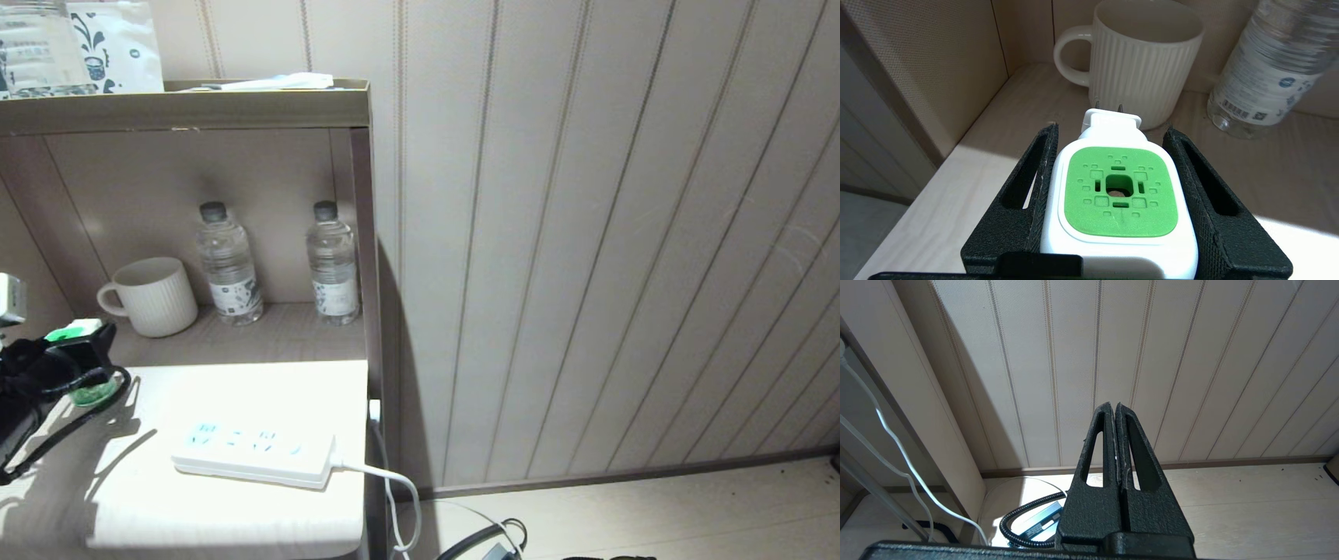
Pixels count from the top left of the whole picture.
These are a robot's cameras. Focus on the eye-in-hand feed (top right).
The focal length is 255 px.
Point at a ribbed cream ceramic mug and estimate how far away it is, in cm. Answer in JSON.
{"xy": [1144, 74], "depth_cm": 20.7}
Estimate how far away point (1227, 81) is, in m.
0.24
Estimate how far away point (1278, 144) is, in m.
0.26
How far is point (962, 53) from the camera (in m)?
0.21
